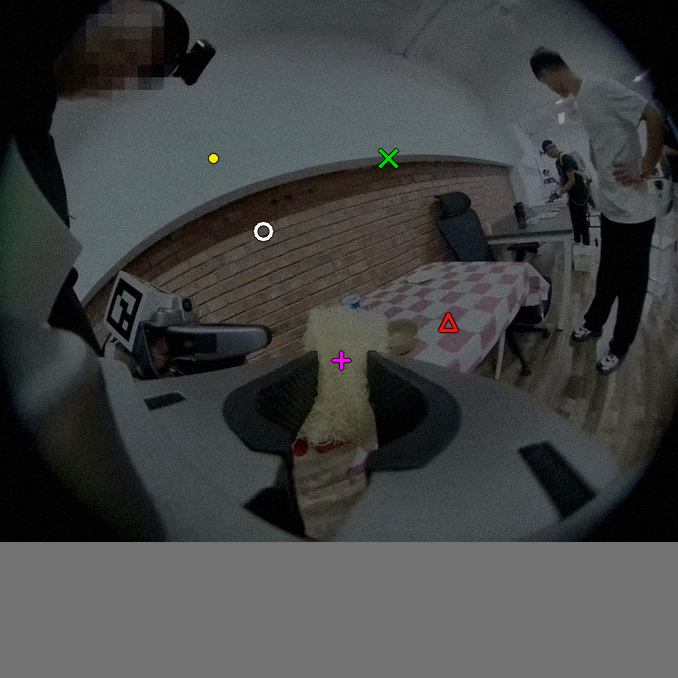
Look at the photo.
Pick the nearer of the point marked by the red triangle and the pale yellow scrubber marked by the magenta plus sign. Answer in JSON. {"answer": "pale yellow scrubber marked by the magenta plus sign"}
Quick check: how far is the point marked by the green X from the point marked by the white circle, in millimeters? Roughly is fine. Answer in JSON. {"answer_mm": 803}
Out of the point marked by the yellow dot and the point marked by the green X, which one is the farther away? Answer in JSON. {"answer": "point marked by the green X"}
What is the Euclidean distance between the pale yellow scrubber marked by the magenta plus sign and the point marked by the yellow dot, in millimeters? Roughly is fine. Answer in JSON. {"answer_mm": 904}
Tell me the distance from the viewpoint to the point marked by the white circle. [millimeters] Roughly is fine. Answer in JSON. {"answer_mm": 731}
